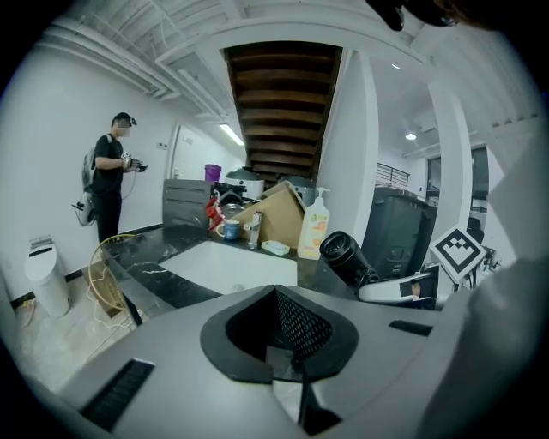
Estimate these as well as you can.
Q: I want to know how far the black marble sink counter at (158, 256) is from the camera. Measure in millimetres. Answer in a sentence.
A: The black marble sink counter at (158, 256) sits about 345 millimetres away.
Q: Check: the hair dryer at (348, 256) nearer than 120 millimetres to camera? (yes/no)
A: no
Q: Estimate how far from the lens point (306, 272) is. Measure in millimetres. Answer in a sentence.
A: The camera is 438 millimetres from point (306, 272).
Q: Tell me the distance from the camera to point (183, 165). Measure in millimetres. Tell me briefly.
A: Depth: 2257 millimetres.
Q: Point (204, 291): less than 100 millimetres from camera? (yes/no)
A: no
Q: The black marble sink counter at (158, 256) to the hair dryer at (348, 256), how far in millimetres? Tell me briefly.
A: Best guess: 545 millimetres.
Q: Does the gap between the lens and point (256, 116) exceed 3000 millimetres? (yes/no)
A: no
